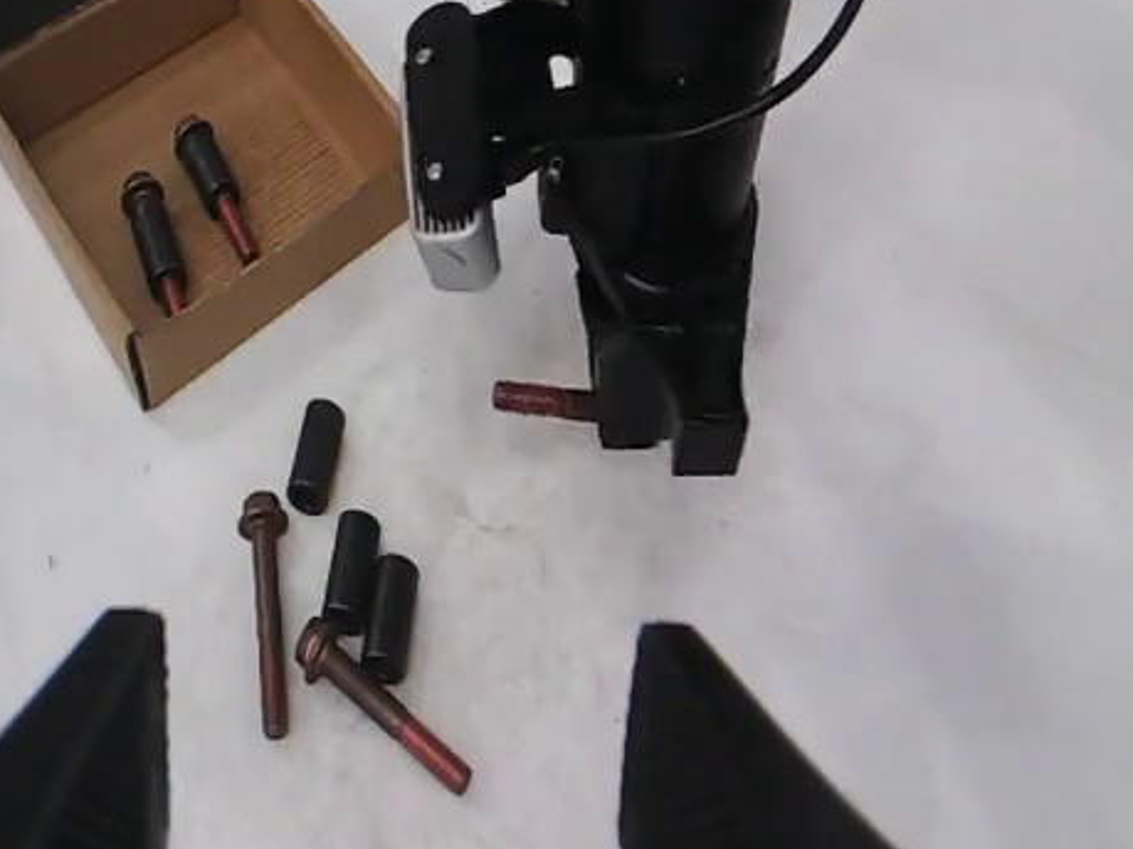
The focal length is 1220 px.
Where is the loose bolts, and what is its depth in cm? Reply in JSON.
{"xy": [267, 615], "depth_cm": 39.3}
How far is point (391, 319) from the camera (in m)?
0.471
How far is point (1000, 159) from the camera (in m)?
0.509
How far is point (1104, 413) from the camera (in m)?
0.435
